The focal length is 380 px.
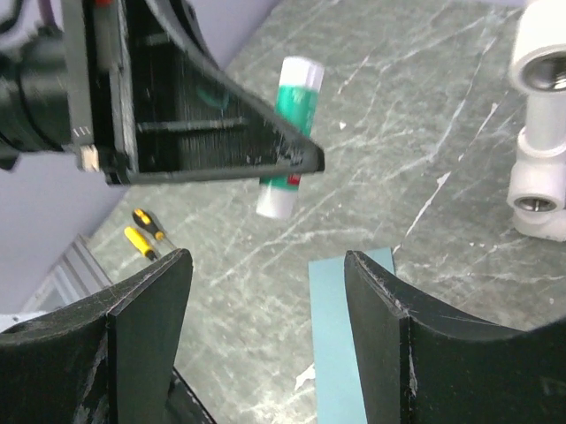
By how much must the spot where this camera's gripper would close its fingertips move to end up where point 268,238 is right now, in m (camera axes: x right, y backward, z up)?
(-0.016, -0.416, -0.022)

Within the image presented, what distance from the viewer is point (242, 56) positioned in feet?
2.533

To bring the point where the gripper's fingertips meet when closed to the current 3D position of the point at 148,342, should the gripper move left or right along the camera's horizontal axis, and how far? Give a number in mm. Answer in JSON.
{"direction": "left", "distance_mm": 30}

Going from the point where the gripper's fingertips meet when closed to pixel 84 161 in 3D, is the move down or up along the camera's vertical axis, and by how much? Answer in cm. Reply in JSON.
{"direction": "up", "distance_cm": 3.9}

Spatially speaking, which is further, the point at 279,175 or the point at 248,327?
the point at 248,327

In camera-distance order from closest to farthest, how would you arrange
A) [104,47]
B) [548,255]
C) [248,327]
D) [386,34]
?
[104,47], [548,255], [248,327], [386,34]

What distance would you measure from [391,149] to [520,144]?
25.3cm

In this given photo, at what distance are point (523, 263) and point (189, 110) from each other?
1.293 ft

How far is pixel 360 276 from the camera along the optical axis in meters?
0.116

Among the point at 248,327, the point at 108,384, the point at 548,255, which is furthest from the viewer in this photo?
the point at 248,327

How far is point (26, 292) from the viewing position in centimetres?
74.2

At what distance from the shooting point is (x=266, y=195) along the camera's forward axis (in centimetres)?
18.3

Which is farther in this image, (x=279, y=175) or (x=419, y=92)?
(x=419, y=92)

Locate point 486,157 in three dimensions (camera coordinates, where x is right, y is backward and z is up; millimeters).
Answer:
(252, -473, 67)

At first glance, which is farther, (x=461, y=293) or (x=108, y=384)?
(x=461, y=293)

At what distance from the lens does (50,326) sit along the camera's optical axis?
76mm

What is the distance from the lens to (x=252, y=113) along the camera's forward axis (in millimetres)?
173

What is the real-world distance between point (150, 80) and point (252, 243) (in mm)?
412

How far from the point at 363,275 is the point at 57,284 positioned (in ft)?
2.551

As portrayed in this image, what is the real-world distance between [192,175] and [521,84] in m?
0.166

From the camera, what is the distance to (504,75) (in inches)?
19.97

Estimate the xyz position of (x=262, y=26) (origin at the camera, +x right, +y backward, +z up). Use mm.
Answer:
(-43, -786, 382)

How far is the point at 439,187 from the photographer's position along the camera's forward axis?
0.484m

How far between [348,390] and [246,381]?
135 millimetres

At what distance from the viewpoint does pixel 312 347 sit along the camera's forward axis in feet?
1.544

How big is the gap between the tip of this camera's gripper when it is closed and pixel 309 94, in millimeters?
79

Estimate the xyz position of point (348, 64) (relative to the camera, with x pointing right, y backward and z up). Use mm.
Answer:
(108, -639, 247)
